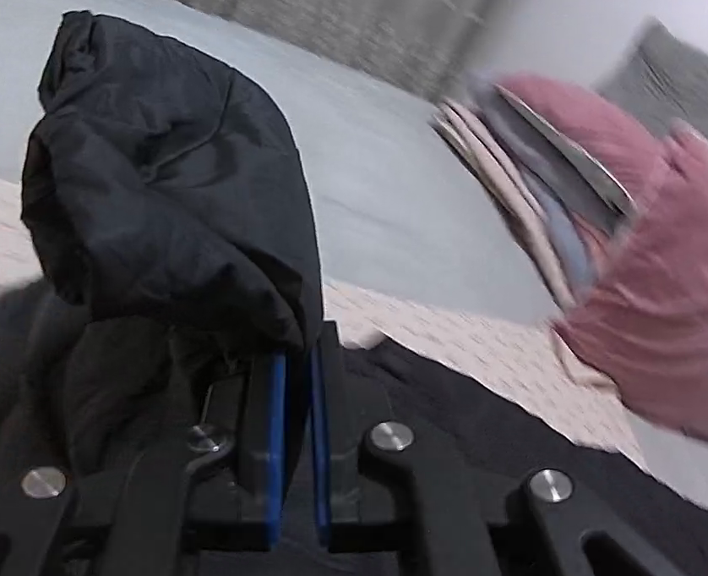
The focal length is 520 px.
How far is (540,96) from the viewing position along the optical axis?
42.07 inches

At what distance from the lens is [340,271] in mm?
618

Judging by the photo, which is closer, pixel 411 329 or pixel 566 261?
pixel 411 329

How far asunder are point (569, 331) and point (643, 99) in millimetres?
1051

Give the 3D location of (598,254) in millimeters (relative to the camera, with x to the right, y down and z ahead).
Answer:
(429, -46, 840)

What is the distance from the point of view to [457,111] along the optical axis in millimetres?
1295

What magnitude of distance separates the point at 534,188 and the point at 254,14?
1.506 meters

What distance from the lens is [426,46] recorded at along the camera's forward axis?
2.228 metres

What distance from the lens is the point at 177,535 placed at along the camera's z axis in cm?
6.1

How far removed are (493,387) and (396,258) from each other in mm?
221

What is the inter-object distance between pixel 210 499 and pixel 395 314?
539 mm

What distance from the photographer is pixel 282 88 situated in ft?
3.193

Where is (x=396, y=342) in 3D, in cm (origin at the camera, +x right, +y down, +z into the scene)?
(4.4, 5.7, 53.5)

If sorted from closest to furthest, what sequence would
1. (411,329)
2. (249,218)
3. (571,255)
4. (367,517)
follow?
(367,517) → (249,218) → (411,329) → (571,255)

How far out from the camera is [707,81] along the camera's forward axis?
120.3cm

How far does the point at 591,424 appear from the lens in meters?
0.637

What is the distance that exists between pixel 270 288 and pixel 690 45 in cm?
177.4

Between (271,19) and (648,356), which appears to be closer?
(648,356)

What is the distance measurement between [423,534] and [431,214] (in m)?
0.837

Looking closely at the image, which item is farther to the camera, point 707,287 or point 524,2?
point 524,2

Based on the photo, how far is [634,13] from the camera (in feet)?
5.043

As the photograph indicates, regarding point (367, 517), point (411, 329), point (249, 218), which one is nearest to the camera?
point (367, 517)

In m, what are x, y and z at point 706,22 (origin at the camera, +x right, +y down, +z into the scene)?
(1.212, -0.804, 1.267)
